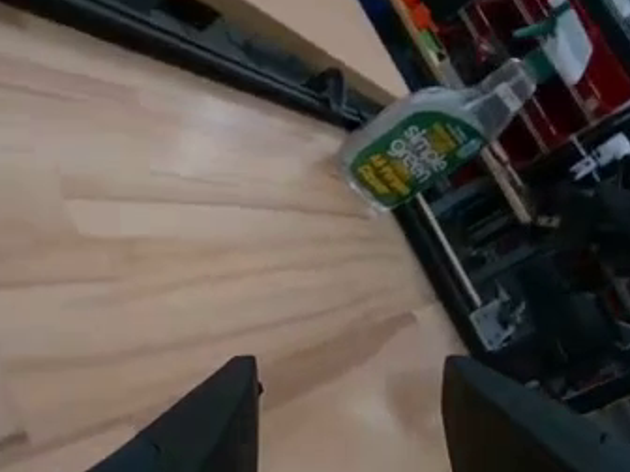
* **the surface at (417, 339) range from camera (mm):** 626
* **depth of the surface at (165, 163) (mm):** 413
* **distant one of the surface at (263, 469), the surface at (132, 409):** surface at (263, 469)
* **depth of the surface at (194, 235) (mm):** 395
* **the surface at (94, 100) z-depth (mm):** 383
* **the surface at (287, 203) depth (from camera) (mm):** 541
